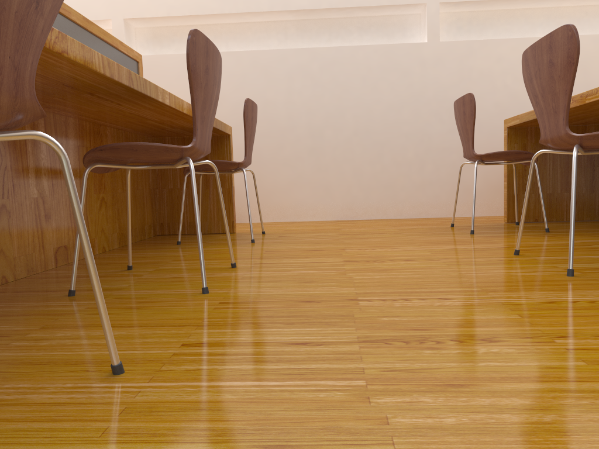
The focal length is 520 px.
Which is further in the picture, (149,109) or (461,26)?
(461,26)

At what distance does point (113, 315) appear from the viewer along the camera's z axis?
1142mm

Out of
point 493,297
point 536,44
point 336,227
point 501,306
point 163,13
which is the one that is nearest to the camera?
point 501,306

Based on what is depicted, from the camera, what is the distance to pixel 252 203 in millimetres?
3712

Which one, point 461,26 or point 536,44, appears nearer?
point 536,44

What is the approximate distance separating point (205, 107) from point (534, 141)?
224 cm

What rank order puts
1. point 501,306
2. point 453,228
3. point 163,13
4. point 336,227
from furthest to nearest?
1. point 163,13
2. point 336,227
3. point 453,228
4. point 501,306

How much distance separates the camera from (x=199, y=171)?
258cm

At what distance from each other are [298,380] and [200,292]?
68cm

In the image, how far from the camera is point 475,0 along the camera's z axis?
351 cm

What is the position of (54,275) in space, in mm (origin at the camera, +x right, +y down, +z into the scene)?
(-804, 168, 1704)

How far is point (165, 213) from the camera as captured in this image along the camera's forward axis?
2.98 meters

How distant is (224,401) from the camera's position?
0.67 meters

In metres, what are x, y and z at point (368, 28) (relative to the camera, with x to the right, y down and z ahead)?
(0.50, -1.43, 3.78)

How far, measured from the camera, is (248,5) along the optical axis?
360 centimetres

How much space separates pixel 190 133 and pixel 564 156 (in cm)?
213

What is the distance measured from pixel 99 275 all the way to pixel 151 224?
124cm

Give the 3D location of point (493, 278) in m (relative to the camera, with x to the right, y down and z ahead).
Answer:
(0.53, 0.15, 1.42)

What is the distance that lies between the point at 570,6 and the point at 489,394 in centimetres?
389

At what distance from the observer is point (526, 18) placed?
3.71 m

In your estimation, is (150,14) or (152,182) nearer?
(152,182)

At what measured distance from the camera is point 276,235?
2751mm

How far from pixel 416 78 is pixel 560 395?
3.20 m
